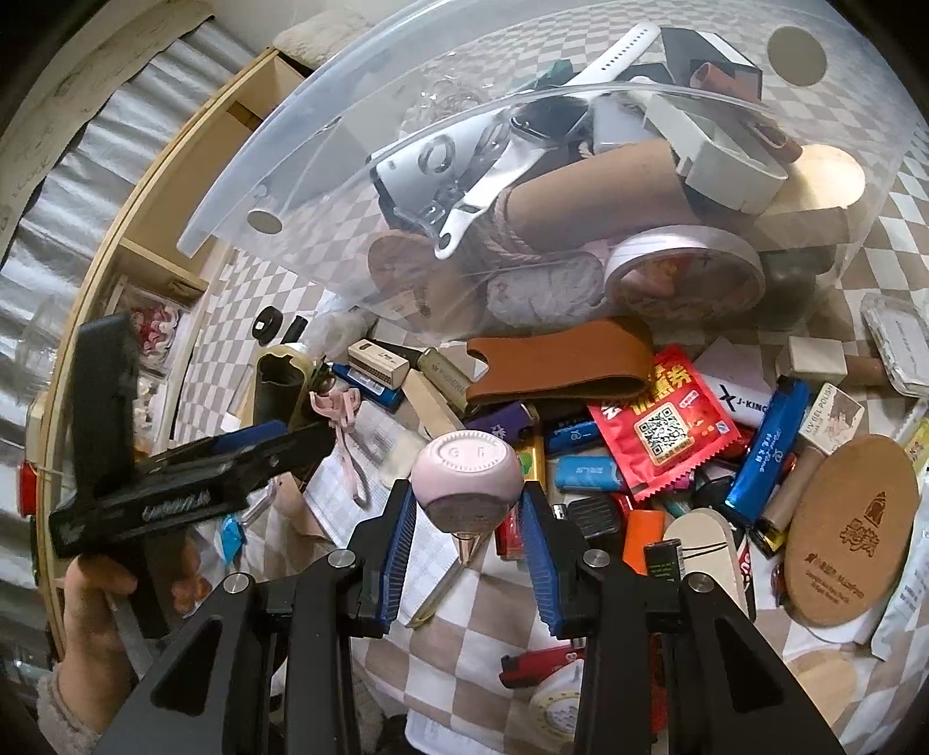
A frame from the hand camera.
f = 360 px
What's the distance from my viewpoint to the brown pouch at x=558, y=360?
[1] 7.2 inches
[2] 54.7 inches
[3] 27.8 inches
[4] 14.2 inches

[1]

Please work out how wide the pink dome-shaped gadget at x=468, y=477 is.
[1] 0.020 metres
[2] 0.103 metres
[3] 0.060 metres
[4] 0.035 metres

[4]

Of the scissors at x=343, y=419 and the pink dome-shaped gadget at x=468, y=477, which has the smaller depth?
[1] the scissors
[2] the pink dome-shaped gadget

[2]

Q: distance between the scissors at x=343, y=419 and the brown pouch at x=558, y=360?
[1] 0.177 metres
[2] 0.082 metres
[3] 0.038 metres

[1]

